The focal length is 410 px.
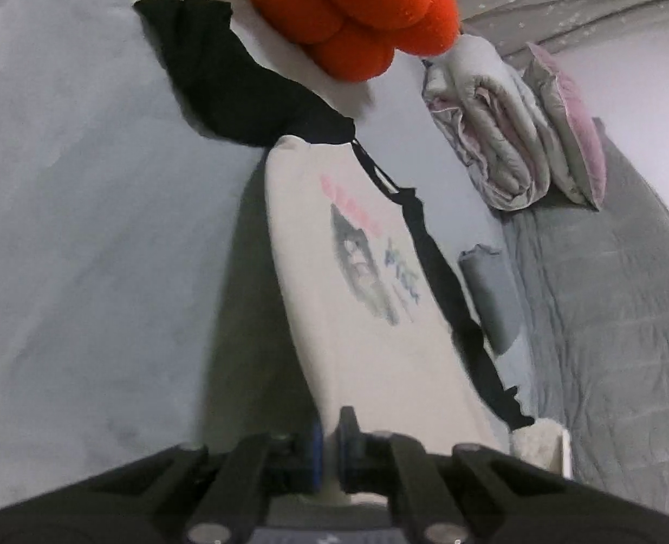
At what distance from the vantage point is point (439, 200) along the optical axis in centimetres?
77.4

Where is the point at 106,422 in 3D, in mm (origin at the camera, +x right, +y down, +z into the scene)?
(-104, 65, 154)

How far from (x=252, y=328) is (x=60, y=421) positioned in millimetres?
138

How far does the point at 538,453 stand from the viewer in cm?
65.9

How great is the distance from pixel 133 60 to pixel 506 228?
1284 mm

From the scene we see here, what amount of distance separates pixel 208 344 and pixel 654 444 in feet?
3.398

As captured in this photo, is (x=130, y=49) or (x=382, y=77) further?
(x=382, y=77)

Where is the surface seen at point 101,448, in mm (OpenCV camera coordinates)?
(-104, 75, 145)

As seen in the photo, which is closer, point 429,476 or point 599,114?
point 429,476

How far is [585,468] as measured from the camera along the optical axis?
0.741 metres

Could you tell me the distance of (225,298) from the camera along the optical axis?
0.246 meters

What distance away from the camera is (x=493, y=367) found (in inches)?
26.43

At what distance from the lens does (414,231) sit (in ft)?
1.862

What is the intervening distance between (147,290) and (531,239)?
1.301 m

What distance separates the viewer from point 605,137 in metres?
1.401

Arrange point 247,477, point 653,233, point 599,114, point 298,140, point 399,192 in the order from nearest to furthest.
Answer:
point 247,477 < point 298,140 < point 399,192 < point 653,233 < point 599,114

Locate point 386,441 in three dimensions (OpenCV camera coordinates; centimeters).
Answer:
(1.4, 4.6, 10.4)

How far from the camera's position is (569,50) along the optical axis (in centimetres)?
202.7

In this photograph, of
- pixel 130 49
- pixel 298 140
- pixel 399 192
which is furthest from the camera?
pixel 399 192

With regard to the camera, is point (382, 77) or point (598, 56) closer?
point (382, 77)

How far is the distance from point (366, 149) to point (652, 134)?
175.5 centimetres

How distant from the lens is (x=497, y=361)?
2.416ft

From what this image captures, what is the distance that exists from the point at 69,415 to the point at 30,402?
0.019m
